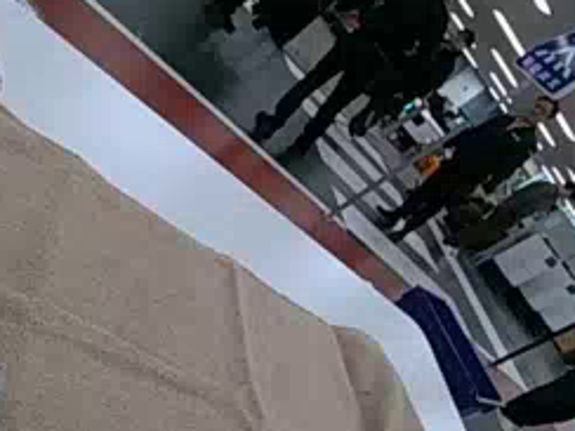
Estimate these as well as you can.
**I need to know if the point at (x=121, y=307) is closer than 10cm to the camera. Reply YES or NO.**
NO

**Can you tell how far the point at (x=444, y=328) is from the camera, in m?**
2.302m

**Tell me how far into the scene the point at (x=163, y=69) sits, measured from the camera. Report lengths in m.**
3.008m

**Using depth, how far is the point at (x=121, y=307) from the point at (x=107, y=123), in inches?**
8.5in

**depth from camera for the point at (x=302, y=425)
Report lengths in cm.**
45.9cm

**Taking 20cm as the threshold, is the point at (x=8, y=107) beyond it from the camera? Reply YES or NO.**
YES

